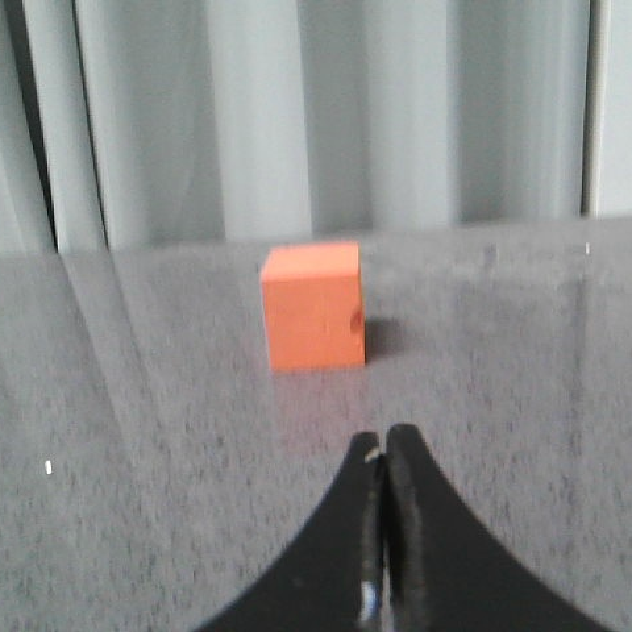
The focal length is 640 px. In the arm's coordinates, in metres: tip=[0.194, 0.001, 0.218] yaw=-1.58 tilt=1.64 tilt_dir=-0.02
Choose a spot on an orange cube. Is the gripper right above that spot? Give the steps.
Orange cube: at (311, 289)
Going straight down, the gripper lands: below the picture
Error right in the picture ≈ -0.050 m
Error up in the picture ≈ 0.277 m
Picture right, in the arm's axes = (cos(yaw), sin(yaw)) = (cos(-1.58), sin(-1.58)) = (-0.009, -1.000)
Picture up, in the arm's axes = (-sin(yaw), cos(yaw)) = (1.000, -0.009)
Move = error right × picture right + error up × picture up = -0.050 × (-0.009, -1.000) + 0.277 × (1.000, -0.009) = (0.277, 0.048) m
New position = tip + move = (0.194, 0.001) + (0.277, 0.048) = (0.471, 0.049) m
Length of the move = √(0.277² + 0.048²) = 0.281 m
Lined up (within 0.02 m)? 0.281 ≥ 0.02, so no
